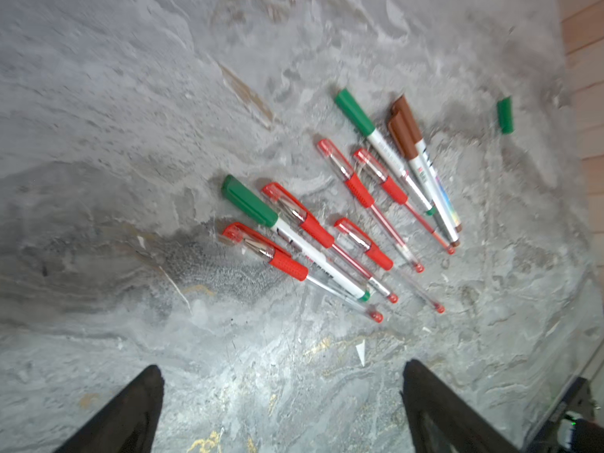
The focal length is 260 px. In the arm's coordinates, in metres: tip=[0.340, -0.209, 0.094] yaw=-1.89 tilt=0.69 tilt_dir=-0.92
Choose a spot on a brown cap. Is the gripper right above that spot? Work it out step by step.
Brown cap: pixel (400, 106)
Spot straight below the gripper: (224, 322)
Error right in the image ≈ 0.154 m
Error up in the image ≈ 0.165 m
Image right, in the arm's axes = (cos(yaw), sin(yaw)) = (cos(-1.89), sin(-1.89)) = (-0.314, -0.949)
Image up, in the arm's axes = (-sin(yaw), cos(yaw)) = (0.949, -0.314)
Move = error right · image right + error up · image up = 0.154 · (-0.314, -0.949) + 0.165 · (0.949, -0.314) = (0.108, -0.198) m
Goal = tip + move = (0.340, -0.209) + (0.108, -0.198) = (0.448, -0.407) m
Length of the move = √(0.108² + (-0.198)²) = 0.226 m
Lined up (within 0.02 m)? 0.226 ≥ 0.02, so no
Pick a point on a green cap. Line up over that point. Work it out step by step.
Green cap: pixel (236, 192)
Spot straight below the gripper: (224, 322)
Error right in the image ≈ 0.003 m
Error up in the image ≈ 0.077 m
Image right, in the arm's axes = (cos(yaw), sin(yaw)) = (cos(-1.89), sin(-1.89)) = (-0.314, -0.949)
Image up, in the arm's axes = (-sin(yaw), cos(yaw)) = (0.949, -0.314)
Move = error right · image right + error up · image up = 0.003 · (-0.314, -0.949) + 0.077 · (0.949, -0.314) = (0.072, -0.027) m
Goal = tip + move = (0.340, -0.209) + (0.072, -0.027) = (0.412, -0.236) m
Length of the move = √(0.072² + (-0.027)²) = 0.077 m
Lined up before moving (within 0.02 m)? 0.077 ≥ 0.02, so no
